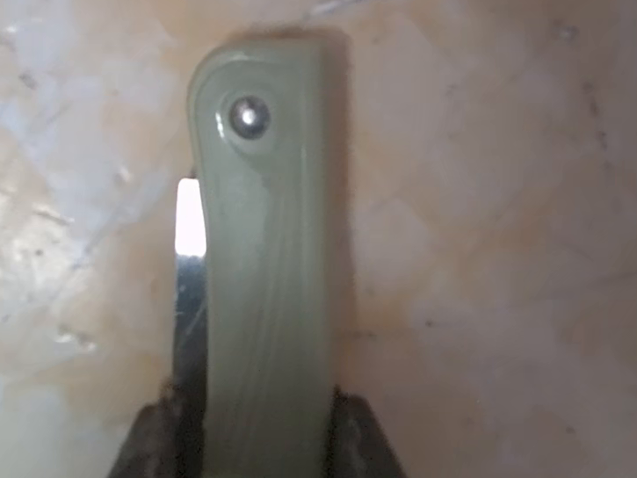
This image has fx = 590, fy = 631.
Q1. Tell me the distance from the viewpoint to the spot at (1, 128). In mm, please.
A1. 88 mm

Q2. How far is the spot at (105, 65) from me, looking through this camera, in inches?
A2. 3.4 in

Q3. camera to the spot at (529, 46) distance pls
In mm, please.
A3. 97 mm

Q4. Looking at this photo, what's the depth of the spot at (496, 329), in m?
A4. 0.108 m

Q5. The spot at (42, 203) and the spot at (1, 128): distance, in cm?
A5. 1.3 cm

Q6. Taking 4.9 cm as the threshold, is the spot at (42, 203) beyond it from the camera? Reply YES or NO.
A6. YES

